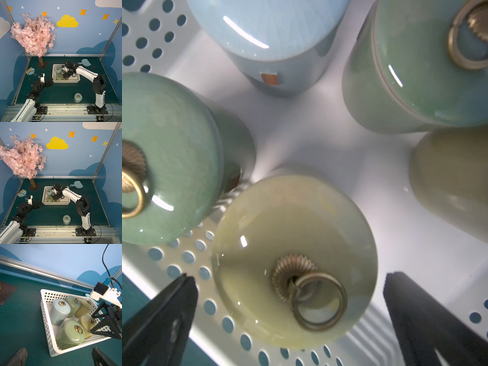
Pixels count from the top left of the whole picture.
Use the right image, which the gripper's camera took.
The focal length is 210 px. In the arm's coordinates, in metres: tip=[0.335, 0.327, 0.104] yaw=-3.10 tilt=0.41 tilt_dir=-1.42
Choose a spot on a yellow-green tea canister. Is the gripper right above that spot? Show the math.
Yellow-green tea canister: pixel (292, 241)
Going straight down, the gripper lands at: (287, 292)
Error right in the picture ≈ 0.002 m
Error up in the picture ≈ 0.024 m
Picture right, in the arm's axes = (cos(yaw), sin(yaw)) = (cos(-3.10), sin(-3.10)) = (-0.999, -0.042)
Picture up, in the arm's axes = (-sin(yaw), cos(yaw)) = (0.042, -0.999)
Move = error right * picture right + error up * picture up = 0.002 * (-0.999, -0.042) + 0.024 * (0.042, -0.999) = (-0.001, -0.024) m
New position = tip + move = (0.335, 0.327) + (-0.001, -0.024) = (0.334, 0.303) m
Distance to move = sqrt((-0.001)^2 + (-0.024)^2) = 0.024 m
Lined up (within 0.02 m)? 0.024 >= 0.02, so no
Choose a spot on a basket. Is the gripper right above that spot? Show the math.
Basket: pixel (326, 142)
Going straight down, the gripper lands at: (287, 292)
Error right in the picture ≈ 0.028 m
Error up in the picture ≈ 0.073 m
Picture right, in the arm's axes = (cos(yaw), sin(yaw)) = (cos(-3.10), sin(-3.10)) = (-0.999, -0.042)
Picture up, in the arm's axes = (-sin(yaw), cos(yaw)) = (0.042, -0.999)
Move = error right * picture right + error up * picture up = 0.028 * (-0.999, -0.042) + 0.073 * (0.042, -0.999) = (-0.025, -0.074) m
New position = tip + move = (0.335, 0.327) + (-0.025, -0.074) = (0.310, 0.253) m
Distance to move = sqrt((-0.025)^2 + (-0.074)^2) = 0.078 m
Lined up (within 0.02 m)? 0.078 >= 0.02, so no
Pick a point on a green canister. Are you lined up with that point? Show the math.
Green canister: pixel (143, 158)
Going straight down, the gripper lands at: (287, 292)
Error right in the picture ≈ -0.063 m
Error up in the picture ≈ 0.058 m
Picture right, in the arm's axes = (cos(yaw), sin(yaw)) = (cos(-3.10), sin(-3.10)) = (-0.999, -0.042)
Picture up, in the arm's axes = (-sin(yaw), cos(yaw)) = (0.042, -0.999)
Move = error right * picture right + error up * picture up = -0.063 * (-0.999, -0.042) + 0.058 * (0.042, -0.999) = (0.065, -0.055) m
New position = tip + move = (0.335, 0.327) + (0.065, -0.055) = (0.400, 0.272) m
Distance to move = sqrt(0.065^2 + (-0.055)^2) = 0.085 m
Lined up (within 0.02 m)? 0.085 >= 0.02, so no
